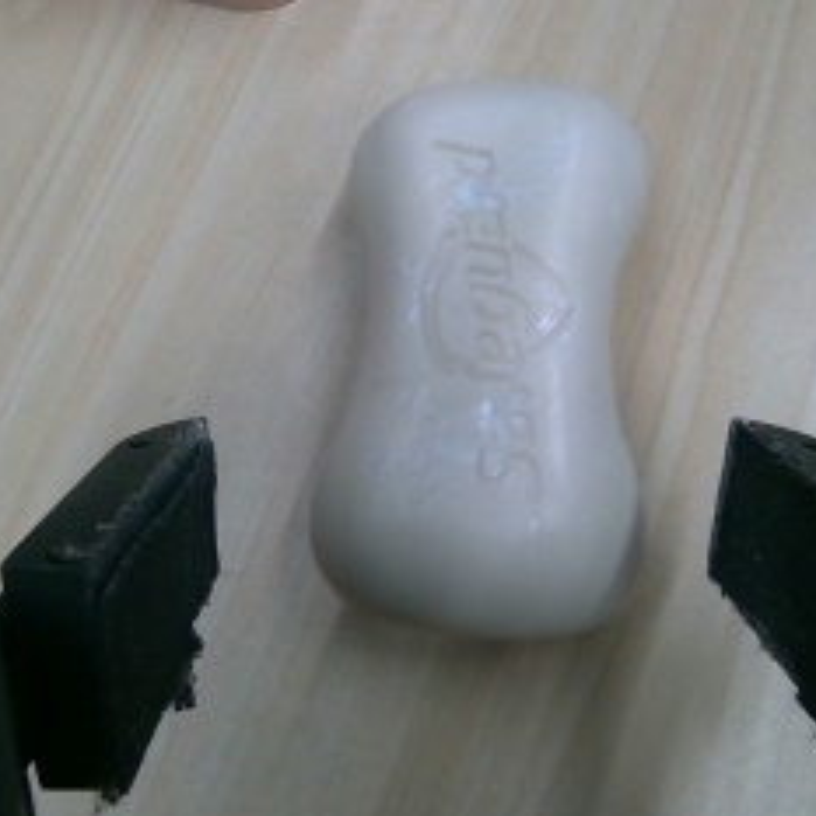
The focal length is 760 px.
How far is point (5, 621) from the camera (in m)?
0.07
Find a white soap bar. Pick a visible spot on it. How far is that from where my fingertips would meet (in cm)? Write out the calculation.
Where the fingertips would meet: pixel (464, 471), depth ≈ 11.4 cm
White soap bar: pixel (478, 499), depth ≈ 10.7 cm
Forward = object depth − fingertip depth = 10.7 − 11.4 = -0.7 cm
Right of the fingertips ≈ 0.1 cm
Down from the fingertips ≈ 0.4 cm
Distance = √(forward² + right² + down²) = √((-0.7)² + 0.1² + 0.4²) = 0.8 cm
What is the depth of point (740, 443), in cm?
9.2
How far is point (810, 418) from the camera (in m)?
0.14
